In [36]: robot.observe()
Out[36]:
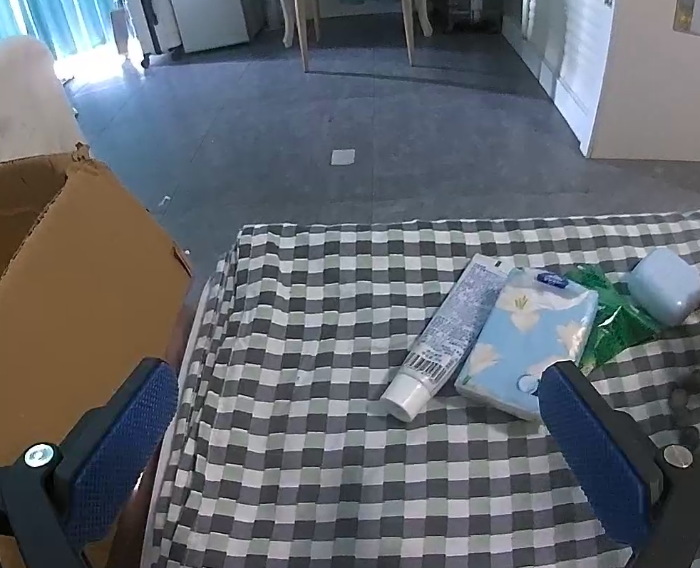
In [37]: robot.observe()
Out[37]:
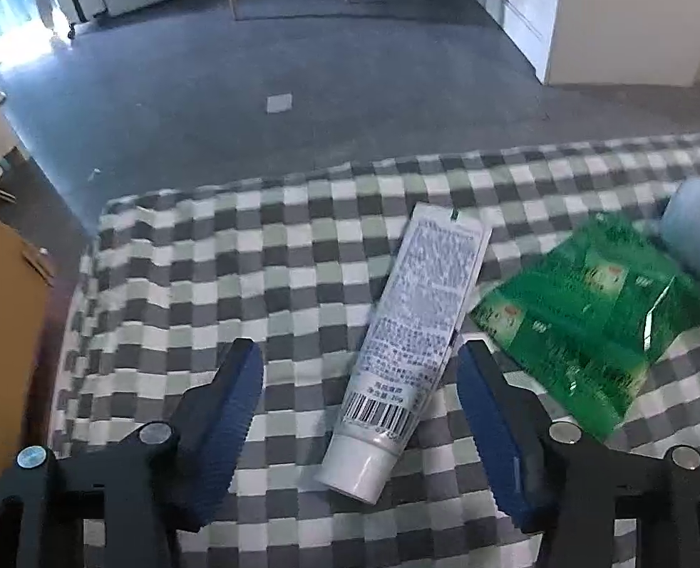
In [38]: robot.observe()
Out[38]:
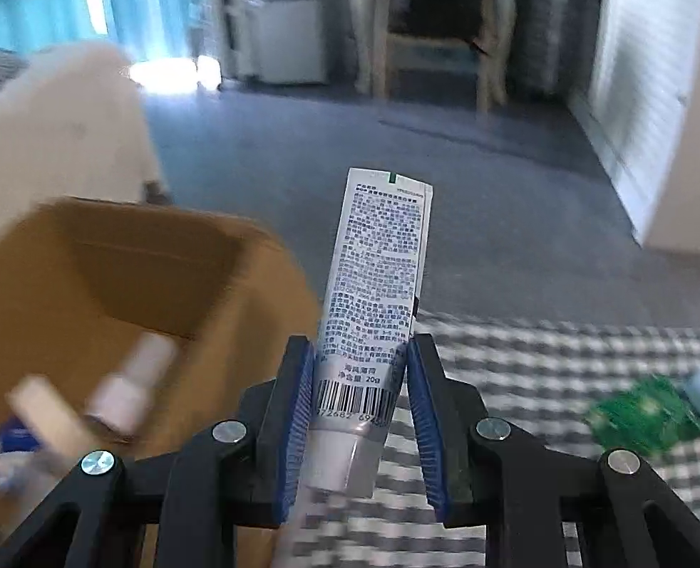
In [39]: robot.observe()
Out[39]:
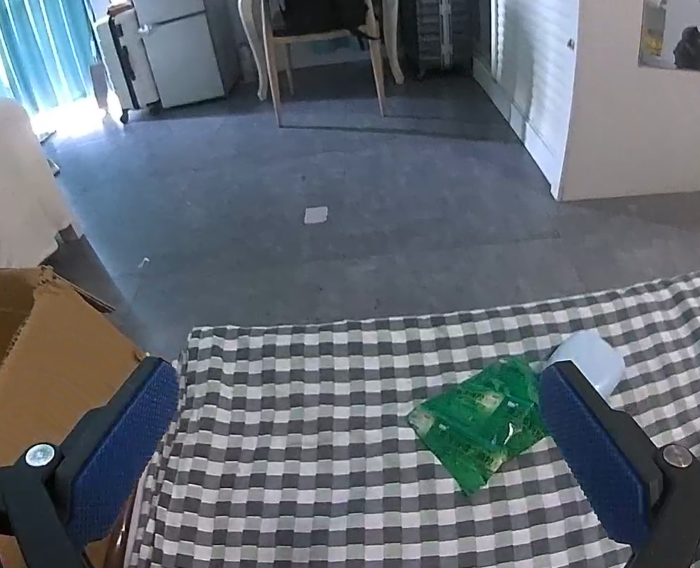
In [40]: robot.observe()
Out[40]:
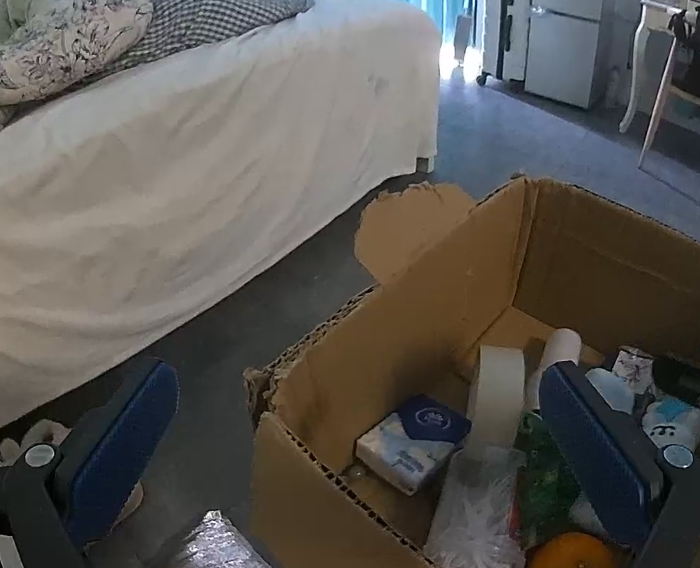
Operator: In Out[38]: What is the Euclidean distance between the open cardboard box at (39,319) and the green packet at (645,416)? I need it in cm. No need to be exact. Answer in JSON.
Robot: {"value_cm": 49}
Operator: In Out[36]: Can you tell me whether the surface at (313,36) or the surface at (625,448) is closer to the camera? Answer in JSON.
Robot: {"value": "surface at (625,448)"}
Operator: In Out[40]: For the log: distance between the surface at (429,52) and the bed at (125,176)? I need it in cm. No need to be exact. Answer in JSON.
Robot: {"value_cm": 95}
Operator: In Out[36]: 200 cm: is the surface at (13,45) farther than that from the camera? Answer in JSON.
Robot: {"value": false}
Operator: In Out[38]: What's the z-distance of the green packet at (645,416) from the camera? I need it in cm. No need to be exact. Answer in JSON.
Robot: {"value_cm": 24}
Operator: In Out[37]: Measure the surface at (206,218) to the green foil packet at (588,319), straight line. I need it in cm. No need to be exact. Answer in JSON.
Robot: {"value_cm": 15}
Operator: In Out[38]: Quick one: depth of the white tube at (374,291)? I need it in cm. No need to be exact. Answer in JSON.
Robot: {"value_cm": 14}
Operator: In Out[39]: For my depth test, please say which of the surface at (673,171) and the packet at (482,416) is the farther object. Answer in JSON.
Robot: {"value": "surface at (673,171)"}
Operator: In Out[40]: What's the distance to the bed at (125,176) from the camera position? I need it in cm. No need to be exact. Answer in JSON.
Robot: {"value_cm": 69}
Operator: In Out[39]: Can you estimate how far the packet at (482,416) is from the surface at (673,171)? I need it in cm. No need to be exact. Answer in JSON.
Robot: {"value_cm": 134}
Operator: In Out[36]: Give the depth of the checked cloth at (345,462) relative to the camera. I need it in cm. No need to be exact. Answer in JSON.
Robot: {"value_cm": 20}
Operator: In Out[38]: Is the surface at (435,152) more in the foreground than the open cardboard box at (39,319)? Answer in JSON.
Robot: {"value": false}
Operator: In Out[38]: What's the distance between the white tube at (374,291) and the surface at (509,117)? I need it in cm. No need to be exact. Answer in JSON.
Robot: {"value_cm": 197}
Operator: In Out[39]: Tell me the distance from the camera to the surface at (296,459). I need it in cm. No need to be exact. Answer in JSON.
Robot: {"value_cm": 25}
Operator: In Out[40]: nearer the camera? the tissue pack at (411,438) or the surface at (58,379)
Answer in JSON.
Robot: {"value": "tissue pack at (411,438)"}
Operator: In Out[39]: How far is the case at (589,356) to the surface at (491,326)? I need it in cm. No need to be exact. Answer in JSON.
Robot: {"value_cm": 7}
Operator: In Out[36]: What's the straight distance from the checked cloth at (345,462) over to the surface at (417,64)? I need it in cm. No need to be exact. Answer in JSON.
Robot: {"value_cm": 176}
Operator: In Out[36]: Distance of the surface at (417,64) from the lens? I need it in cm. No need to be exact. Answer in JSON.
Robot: {"value_cm": 163}
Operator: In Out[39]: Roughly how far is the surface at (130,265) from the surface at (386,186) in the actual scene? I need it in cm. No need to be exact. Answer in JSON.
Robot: {"value_cm": 84}
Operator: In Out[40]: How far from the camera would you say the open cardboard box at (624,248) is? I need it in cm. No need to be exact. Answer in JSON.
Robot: {"value_cm": 29}
